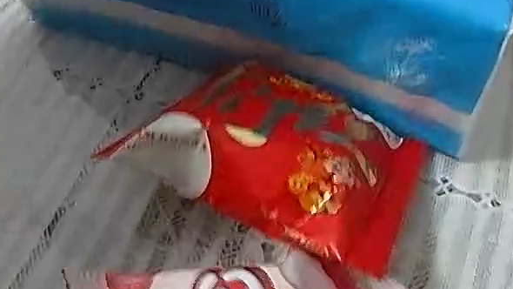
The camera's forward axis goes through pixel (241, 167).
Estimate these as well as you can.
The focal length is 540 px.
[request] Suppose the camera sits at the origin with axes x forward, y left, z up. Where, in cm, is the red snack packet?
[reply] (11.3, -0.9, 0.3)
